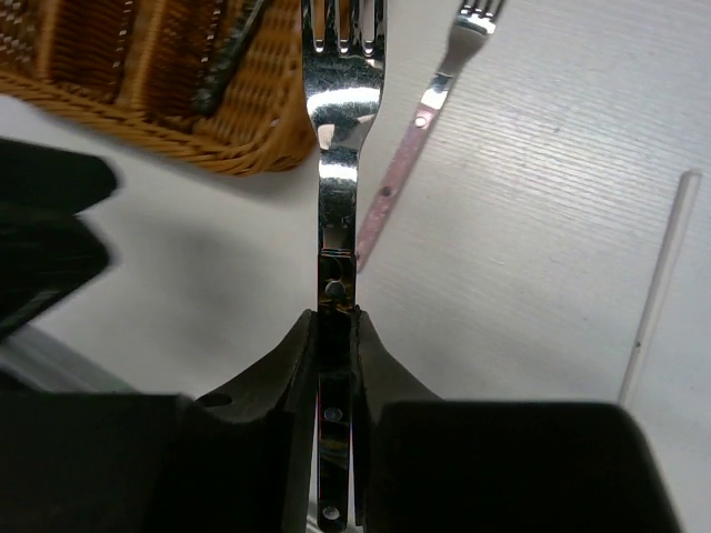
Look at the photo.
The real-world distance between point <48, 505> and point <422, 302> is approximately 260 mm.
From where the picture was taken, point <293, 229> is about 306 mm away.
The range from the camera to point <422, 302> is 281 mm.
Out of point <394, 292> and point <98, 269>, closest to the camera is point <98, 269>.
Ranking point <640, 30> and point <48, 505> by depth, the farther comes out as point <640, 30>.
